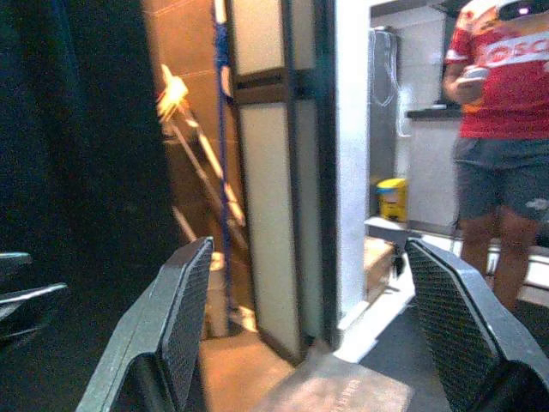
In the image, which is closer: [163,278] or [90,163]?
[163,278]

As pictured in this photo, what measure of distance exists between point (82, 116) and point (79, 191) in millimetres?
75

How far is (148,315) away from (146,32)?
40.2 centimetres

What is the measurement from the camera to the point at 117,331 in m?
0.068

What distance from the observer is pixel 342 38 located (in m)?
1.046

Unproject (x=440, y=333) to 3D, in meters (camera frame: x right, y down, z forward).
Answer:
(0.042, 0.033, 0.087)

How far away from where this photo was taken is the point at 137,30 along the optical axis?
1.254 feet

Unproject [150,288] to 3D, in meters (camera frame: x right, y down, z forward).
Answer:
(-0.027, 0.019, 0.077)

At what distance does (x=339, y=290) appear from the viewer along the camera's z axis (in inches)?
47.80

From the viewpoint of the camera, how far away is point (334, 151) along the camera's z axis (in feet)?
3.549

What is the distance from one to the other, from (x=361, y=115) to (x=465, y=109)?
382mm

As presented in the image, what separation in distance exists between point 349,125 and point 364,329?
2.620 feet

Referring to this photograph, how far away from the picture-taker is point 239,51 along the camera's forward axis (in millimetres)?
1079

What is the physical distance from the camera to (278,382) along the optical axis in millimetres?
1137

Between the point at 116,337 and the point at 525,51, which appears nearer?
the point at 116,337

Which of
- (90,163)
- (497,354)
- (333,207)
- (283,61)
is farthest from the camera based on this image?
(333,207)

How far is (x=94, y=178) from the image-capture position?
0.361 m

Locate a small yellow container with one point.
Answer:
[392,198]
